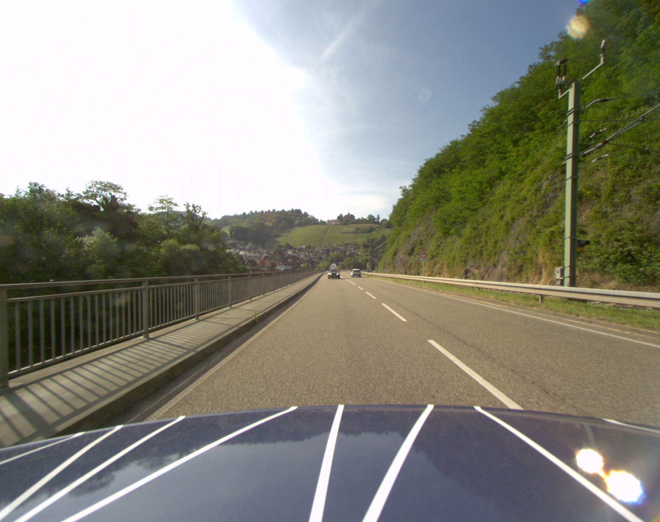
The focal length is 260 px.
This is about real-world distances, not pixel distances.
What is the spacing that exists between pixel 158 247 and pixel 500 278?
184ft

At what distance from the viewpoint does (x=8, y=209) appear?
23.3 metres

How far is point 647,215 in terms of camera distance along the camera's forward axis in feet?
44.4

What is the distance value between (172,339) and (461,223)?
37.5 metres

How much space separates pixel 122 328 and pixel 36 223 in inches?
1161

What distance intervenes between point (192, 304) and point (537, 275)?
23.3 meters

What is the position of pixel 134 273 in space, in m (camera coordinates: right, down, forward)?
(-24.83, 1.76, 35.00)

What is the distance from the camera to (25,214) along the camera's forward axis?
24.6 m

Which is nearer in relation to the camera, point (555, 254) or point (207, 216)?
point (555, 254)

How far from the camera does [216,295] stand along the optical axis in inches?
339

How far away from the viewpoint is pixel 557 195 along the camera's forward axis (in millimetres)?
20288

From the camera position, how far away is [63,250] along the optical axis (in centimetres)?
2760

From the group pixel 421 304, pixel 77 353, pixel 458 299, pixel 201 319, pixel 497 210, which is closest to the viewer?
pixel 77 353

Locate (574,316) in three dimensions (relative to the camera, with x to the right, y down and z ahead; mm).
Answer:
(6466, 1472, 6624)

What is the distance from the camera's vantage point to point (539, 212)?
2125 centimetres

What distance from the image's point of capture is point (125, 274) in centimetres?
3149

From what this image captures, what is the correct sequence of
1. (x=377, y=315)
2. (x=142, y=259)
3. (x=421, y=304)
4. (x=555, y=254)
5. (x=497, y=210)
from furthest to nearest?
(x=142, y=259)
(x=497, y=210)
(x=555, y=254)
(x=421, y=304)
(x=377, y=315)

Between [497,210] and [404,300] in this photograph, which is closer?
[404,300]

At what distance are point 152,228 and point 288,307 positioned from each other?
188 feet

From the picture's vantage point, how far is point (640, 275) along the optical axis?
510 inches

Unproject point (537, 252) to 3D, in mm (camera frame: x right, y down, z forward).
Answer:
(15935, -641, 19631)

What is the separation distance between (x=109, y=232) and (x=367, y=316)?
42.6m

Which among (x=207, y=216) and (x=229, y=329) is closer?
(x=229, y=329)
